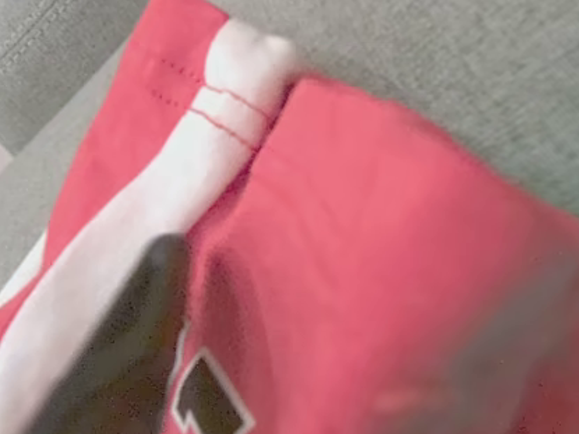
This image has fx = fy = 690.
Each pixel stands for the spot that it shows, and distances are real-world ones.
I'd like to know the distance between the spot at x=116, y=207 and the spot at x=16, y=74.
272 mm
How far is the spot at x=522, y=34 located from the spot at x=7, y=2?
308 mm
distance camera the spot at x=18, y=406
118 mm
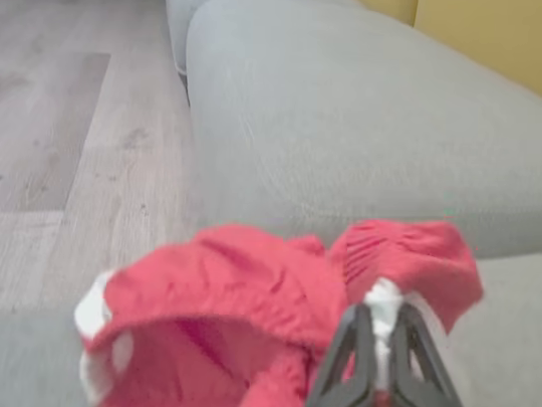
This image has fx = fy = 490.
I'd like to know the distance between the spot at x=267, y=78 and the spot at x=513, y=56.
572 mm
How far is the spot at x=81, y=102 located from the spot at x=221, y=137?
1055 mm
distance camera the spot at x=267, y=78
714 mm
